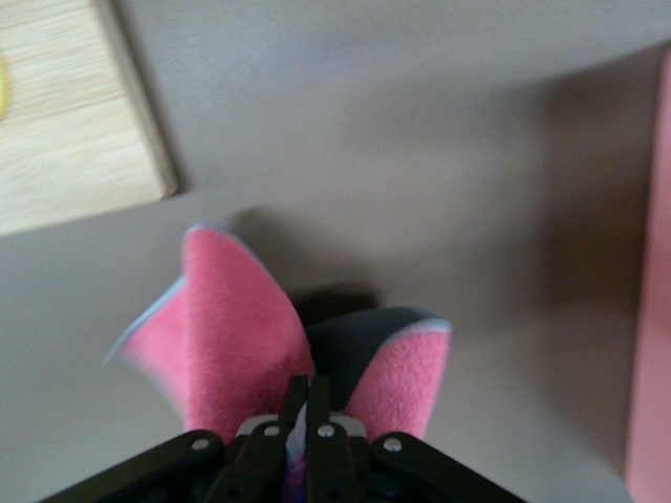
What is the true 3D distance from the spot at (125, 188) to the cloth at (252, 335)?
about 0.113 m
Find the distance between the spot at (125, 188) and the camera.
about 0.216 m
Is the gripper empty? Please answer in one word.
No
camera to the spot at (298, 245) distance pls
about 0.237 m
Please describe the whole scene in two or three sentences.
The view looks down on a smooth grey surface, with black gripper jaws at the bottom pinching a folded pink fabric item that has a dark underside and light edging. A pale wooden board with a small yellow object at its edge occupies the upper left corner. Part of a pink object appears along the right side, with a broad shadow beside it.
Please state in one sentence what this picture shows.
A black robotic gripper is holding a piece of pink, fuzzy fabric with a dark reverse side and pale edging above a plain grey surface.
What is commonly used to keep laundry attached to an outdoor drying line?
Clothes pegs
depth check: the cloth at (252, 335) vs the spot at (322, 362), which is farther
the spot at (322, 362)
